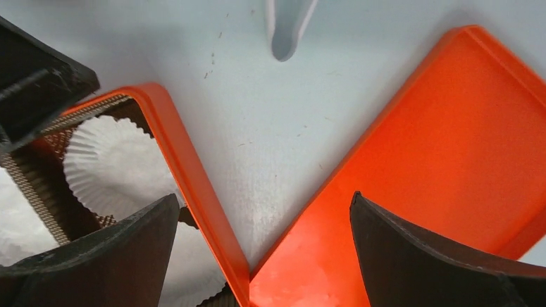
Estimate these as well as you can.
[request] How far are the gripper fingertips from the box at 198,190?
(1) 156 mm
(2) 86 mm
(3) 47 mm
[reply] 2
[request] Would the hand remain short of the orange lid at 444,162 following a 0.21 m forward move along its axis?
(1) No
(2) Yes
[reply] 1
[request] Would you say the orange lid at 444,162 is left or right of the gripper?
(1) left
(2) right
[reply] 2
